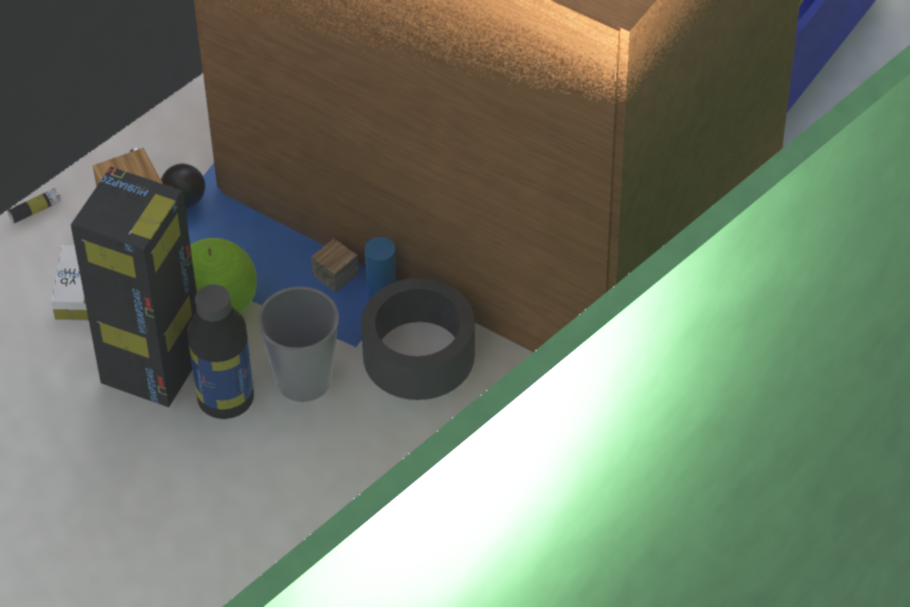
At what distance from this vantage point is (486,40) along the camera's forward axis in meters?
2.190

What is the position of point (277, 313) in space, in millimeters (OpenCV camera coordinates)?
(-157, 9, 2413)

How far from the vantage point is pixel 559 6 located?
2107 millimetres

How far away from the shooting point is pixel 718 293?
6.813 ft

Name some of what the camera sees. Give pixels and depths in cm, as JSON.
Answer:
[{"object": "bottle", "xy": [220, 355], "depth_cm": 235.4}, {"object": "box", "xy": [137, 284], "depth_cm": 230.4}]

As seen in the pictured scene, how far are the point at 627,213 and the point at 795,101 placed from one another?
0.425 m

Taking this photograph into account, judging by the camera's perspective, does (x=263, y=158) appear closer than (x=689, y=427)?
No

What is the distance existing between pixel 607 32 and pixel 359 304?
1.644ft

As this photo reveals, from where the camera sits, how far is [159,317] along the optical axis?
2.343 metres

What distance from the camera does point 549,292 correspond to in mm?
2386

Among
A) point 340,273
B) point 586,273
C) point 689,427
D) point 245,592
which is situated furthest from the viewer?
point 340,273

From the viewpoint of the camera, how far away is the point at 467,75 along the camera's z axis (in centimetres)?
223.7

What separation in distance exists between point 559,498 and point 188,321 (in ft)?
1.569

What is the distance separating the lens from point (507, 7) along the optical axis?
7.039ft

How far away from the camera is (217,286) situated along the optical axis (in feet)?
7.678

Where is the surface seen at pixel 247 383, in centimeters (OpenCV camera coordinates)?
(-18.3, 7.1, 240.8)

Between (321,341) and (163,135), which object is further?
(163,135)

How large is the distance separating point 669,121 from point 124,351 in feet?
1.715
